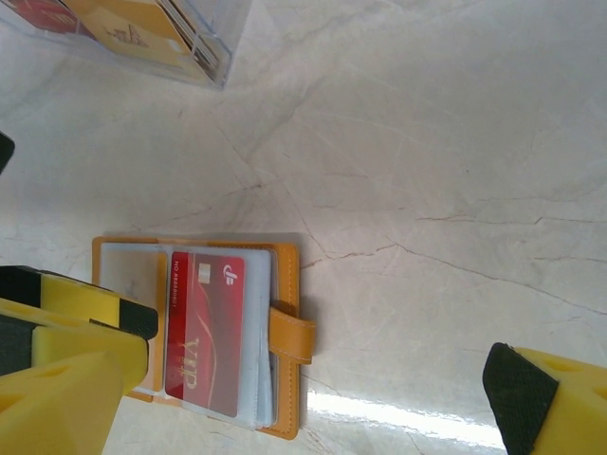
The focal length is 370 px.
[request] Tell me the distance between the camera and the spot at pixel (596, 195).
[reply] Along the camera's viewing axis, the spot at pixel (596, 195) is 150 millimetres out.
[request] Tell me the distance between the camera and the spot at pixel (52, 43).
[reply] Along the camera's viewing axis, the spot at pixel (52, 43) is 291 millimetres out.
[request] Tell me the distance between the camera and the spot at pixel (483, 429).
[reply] Along the camera's viewing axis, the spot at pixel (483, 429) is 165 millimetres out.
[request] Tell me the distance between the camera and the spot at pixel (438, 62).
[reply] Along the camera's viewing axis, the spot at pixel (438, 62) is 175 millimetres out.
